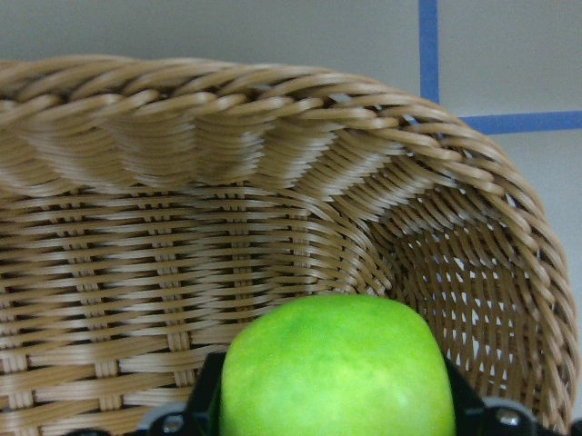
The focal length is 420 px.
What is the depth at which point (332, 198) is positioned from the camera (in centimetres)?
18.9

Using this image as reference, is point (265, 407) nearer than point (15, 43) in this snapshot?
Yes

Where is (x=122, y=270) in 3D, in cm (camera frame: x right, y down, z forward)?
(-7.0, 2.1, 17.3)

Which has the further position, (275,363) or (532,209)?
(532,209)

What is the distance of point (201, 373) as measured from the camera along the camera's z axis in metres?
0.135

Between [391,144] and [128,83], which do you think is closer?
[128,83]

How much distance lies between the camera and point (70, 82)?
108 mm

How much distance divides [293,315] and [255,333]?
14 millimetres

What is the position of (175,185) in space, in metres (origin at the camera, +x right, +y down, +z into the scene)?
(-0.048, -0.013, 0.171)

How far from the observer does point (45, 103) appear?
10.8 cm

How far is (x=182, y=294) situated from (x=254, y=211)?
0.154 ft

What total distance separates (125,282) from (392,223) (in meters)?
0.117

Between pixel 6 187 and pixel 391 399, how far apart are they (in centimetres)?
14.9

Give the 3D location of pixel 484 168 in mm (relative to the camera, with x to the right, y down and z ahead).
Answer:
(64, -16, 140)

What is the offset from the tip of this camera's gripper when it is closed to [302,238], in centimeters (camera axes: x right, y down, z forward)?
(-0.8, -4.8, 2.9)

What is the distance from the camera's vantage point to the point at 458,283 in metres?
0.188

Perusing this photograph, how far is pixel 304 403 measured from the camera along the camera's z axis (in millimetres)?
116

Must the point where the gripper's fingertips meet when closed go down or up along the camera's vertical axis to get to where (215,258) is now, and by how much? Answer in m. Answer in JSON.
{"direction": "up", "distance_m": 0.040}

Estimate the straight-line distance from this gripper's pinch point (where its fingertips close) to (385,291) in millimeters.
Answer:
59

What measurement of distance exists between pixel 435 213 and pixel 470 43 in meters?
0.101

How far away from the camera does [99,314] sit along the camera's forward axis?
17.3 cm

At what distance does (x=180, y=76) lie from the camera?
0.374 ft

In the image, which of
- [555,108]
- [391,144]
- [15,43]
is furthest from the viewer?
[555,108]

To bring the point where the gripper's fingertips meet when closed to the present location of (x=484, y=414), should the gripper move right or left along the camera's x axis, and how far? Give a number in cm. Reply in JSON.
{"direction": "right", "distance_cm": 3.8}

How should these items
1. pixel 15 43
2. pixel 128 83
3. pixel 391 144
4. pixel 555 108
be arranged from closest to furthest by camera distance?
pixel 128 83 < pixel 391 144 < pixel 15 43 < pixel 555 108

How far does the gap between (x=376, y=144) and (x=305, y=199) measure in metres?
0.055

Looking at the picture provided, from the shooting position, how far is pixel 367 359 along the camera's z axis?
0.121m
